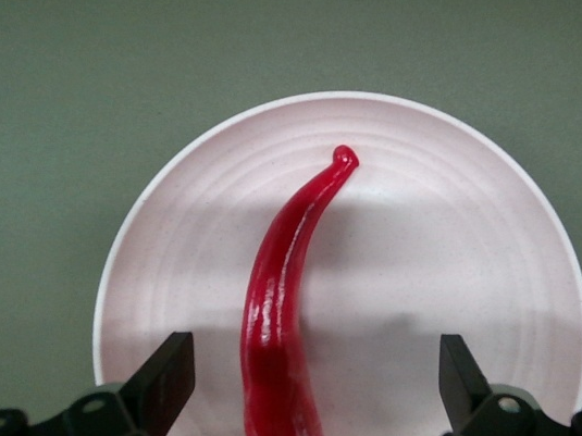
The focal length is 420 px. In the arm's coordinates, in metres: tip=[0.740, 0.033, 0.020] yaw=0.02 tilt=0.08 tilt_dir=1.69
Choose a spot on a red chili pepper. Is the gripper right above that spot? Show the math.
Red chili pepper: at (280, 406)
Where the gripper would land: (322, 323)
Gap right in the picture: about -0.014 m
Gap up in the picture: about -0.022 m
Picture right, in the arm's axes = (cos(yaw), sin(yaw)) = (cos(0.02), sin(0.02)) = (1.000, 0.020)
Picture up, in the arm's axes = (-sin(yaw), cos(yaw)) = (-0.020, 1.000)
Move = gap right * picture right + gap up * picture up = -0.014 * (1.000, 0.020) + (-0.022) * (-0.020, 1.000) = (-0.014, -0.022) m
New position = tip + move = (0.740, 0.033) + (-0.014, -0.022) = (0.726, 0.011) m
Length of the move = sqrt((-0.014)^2 + (-0.022)^2) = 0.026 m
Lined up (within 0.02 m)? 0.026 >= 0.02, so no
